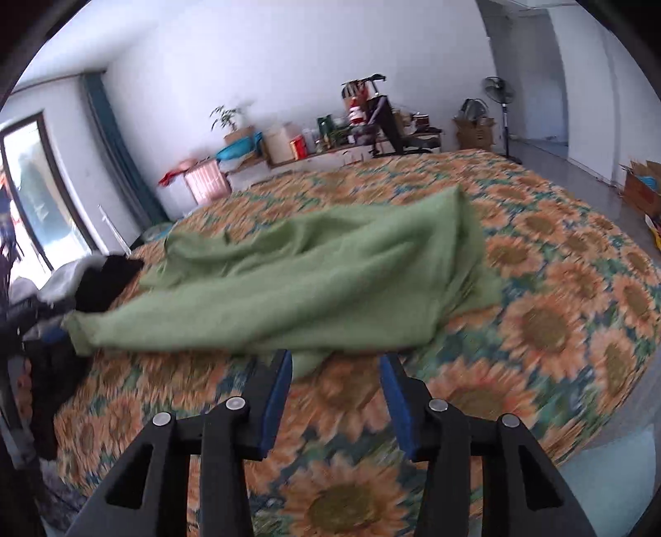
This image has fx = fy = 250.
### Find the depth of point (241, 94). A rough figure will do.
approx. 179 cm

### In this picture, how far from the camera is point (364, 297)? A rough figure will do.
approx. 16 cm

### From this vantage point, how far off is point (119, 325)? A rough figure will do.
approx. 20 cm

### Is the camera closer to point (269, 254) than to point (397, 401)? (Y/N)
N

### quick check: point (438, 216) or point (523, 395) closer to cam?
point (523, 395)

